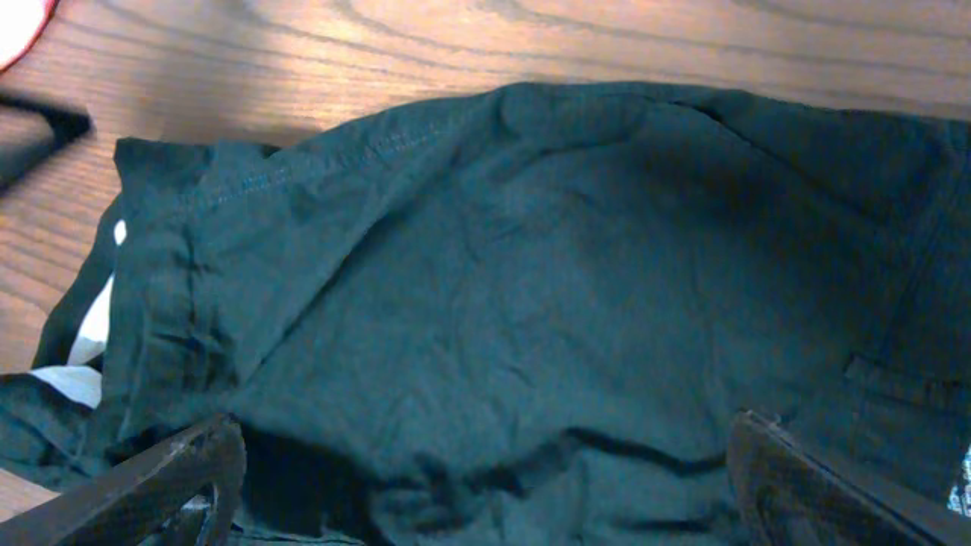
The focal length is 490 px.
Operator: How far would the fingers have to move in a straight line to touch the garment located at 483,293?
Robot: I'd put it at 17.1 cm.
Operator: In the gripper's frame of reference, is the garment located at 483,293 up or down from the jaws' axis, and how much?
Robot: Move 5.0 cm down.
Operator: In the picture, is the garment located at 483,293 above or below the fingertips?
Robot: The garment located at 483,293 appears above the fingertips in the picture.
